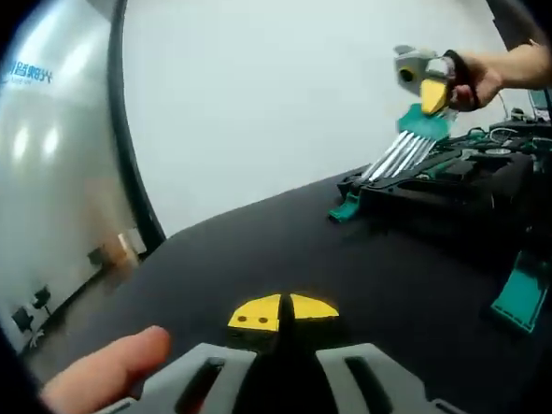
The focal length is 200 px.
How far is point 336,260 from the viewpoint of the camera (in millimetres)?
171

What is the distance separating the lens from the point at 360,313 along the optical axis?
0.103m

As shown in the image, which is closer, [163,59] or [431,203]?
[431,203]

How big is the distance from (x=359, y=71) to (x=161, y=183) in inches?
30.43

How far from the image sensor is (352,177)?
0.994ft

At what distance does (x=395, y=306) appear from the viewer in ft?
0.313

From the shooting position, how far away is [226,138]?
0.547 m

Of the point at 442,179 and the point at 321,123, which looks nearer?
the point at 442,179

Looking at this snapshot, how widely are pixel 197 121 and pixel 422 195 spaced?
1.922ft

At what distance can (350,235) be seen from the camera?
0.680 feet

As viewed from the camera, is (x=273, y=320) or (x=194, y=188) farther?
(x=194, y=188)

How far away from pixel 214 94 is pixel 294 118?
0.850 ft

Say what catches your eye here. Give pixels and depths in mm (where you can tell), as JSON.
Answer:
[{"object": "big glass partition", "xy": [46, 170]}, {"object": "plain white wall", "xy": [261, 86], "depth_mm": 523}, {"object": "wide black table", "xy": [261, 254]}, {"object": "black toolbox", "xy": [457, 184]}]

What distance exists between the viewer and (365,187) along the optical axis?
226 millimetres

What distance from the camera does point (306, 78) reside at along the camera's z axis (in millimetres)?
531

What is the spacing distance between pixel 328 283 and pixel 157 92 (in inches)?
27.47

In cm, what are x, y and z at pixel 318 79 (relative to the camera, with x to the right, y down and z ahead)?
(13.5, -41.2, 53.5)

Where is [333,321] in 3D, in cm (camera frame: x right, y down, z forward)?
(2.7, 5.3, 7.9)
